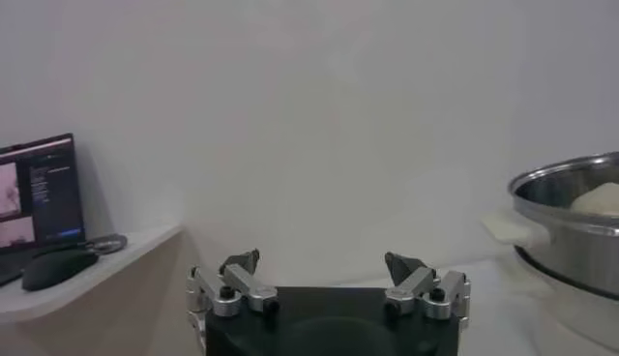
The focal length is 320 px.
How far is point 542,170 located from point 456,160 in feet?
0.728

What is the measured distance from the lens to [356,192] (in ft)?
2.243

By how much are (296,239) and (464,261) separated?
0.363 meters

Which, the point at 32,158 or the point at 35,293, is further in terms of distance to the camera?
the point at 32,158

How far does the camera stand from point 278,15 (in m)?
0.652

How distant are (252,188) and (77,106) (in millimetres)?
457

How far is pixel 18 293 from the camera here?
0.468 metres

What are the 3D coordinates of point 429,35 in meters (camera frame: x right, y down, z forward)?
(0.236, -0.290, 0.622)

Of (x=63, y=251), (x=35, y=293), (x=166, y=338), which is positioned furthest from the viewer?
(x=166, y=338)

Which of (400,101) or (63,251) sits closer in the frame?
(63,251)

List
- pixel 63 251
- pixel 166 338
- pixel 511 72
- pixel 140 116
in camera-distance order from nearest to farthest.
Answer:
pixel 63 251
pixel 511 72
pixel 140 116
pixel 166 338

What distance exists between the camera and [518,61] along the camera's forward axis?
609 mm

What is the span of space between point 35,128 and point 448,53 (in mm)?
952

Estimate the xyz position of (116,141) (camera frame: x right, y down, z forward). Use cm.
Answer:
(-45.0, -9.7, 73.9)

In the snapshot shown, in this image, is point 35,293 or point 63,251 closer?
point 35,293

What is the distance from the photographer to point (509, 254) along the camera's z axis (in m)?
0.394

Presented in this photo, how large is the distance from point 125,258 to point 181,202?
0.208m

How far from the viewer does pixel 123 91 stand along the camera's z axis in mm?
718

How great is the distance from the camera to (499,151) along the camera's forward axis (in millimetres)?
637

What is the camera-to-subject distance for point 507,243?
1.067 feet

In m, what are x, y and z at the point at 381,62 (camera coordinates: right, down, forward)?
(0.145, -0.243, 0.640)

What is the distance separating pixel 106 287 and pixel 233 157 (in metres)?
0.485

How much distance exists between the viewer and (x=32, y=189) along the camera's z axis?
28.95 inches
